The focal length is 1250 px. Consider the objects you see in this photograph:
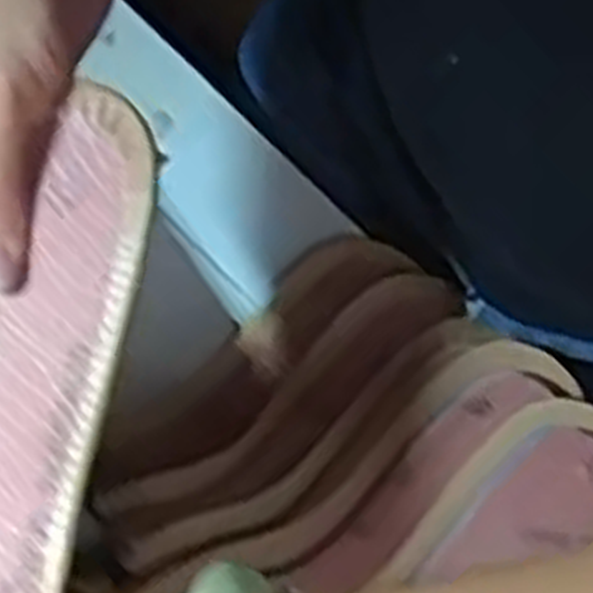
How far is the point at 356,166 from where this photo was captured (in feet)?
1.93

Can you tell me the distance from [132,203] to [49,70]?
0.05 metres

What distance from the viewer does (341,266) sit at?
0.58 meters

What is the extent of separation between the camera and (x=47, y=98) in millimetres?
374

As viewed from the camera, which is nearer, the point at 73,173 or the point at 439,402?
the point at 73,173

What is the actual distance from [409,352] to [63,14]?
24.1cm

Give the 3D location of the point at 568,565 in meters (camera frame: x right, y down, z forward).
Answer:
(0.071, 0.070, 0.321)

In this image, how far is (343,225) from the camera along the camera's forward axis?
597 millimetres

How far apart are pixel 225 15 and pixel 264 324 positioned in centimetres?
57.4

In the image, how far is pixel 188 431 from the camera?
0.55 metres

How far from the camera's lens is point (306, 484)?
538 mm

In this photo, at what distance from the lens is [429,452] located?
1.775 feet

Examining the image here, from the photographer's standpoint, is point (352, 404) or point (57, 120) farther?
point (352, 404)

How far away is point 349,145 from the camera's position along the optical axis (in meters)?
0.59

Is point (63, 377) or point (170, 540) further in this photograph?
point (170, 540)

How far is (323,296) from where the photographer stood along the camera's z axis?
1.889 feet

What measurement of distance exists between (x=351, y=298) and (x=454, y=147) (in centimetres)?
15.4

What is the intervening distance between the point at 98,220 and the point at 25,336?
42 millimetres

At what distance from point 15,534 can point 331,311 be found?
9.26 inches

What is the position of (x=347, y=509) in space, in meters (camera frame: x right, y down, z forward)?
(0.022, 0.091, 0.534)

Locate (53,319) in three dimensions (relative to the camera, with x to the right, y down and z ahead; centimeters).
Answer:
(-7.3, 0.7, 37.9)
